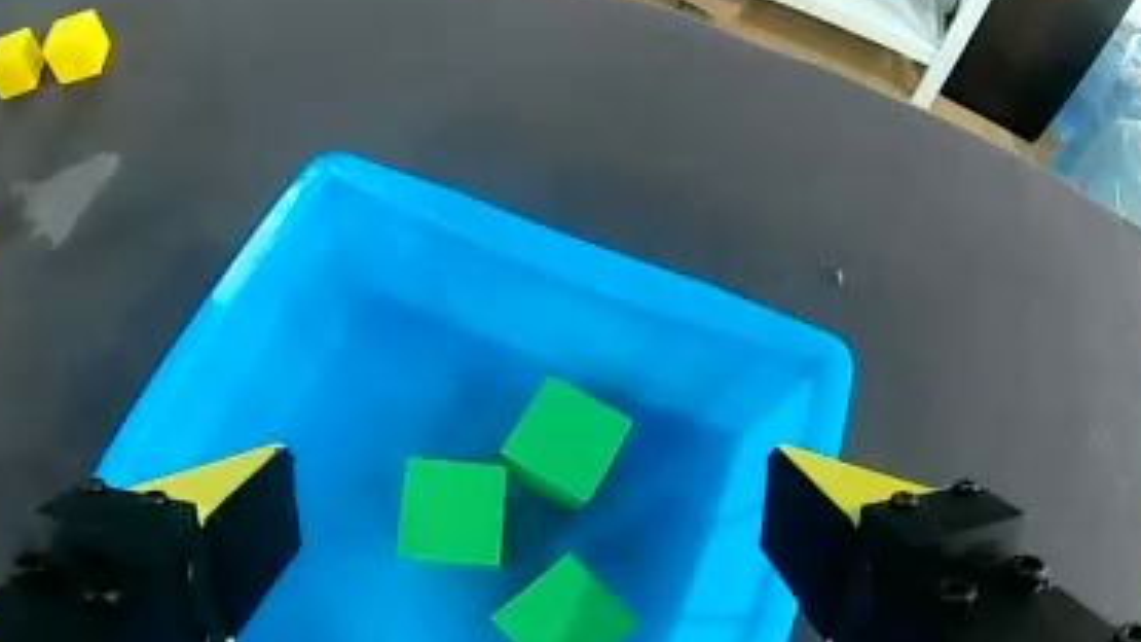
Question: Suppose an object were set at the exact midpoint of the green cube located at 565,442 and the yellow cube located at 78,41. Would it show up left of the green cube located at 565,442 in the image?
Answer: Yes

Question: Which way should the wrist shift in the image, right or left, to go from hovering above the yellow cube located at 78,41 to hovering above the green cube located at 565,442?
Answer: Right

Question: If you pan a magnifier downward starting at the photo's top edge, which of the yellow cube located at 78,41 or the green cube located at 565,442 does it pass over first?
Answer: The yellow cube

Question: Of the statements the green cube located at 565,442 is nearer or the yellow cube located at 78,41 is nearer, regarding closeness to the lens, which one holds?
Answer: The green cube is nearer

